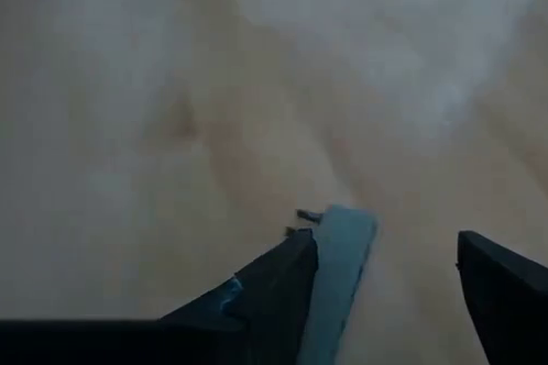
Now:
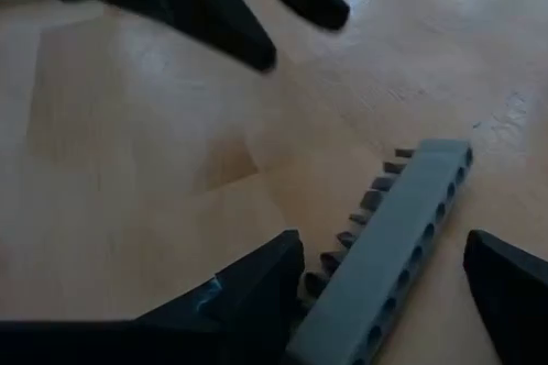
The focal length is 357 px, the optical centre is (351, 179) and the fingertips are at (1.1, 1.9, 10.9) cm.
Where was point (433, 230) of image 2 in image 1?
[375, 230]
